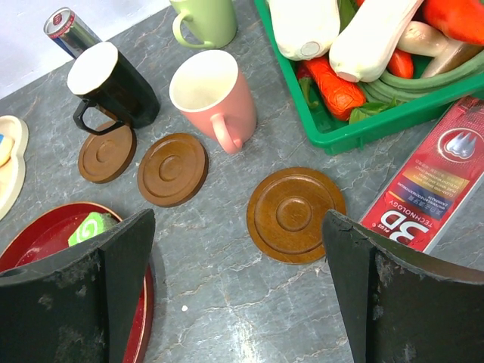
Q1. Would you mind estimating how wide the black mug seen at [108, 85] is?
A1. Around 0.097 m across.

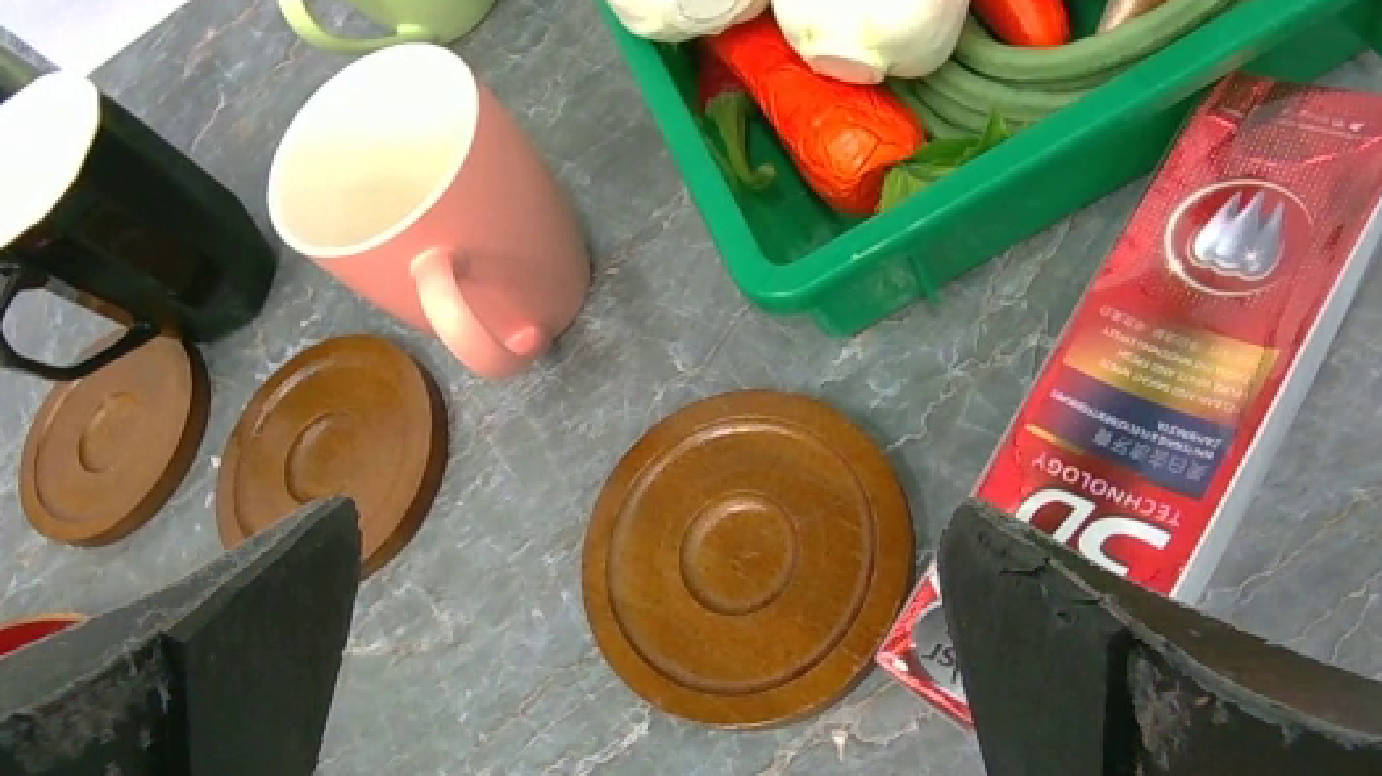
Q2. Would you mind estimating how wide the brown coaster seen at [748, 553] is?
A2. Around 0.108 m across.

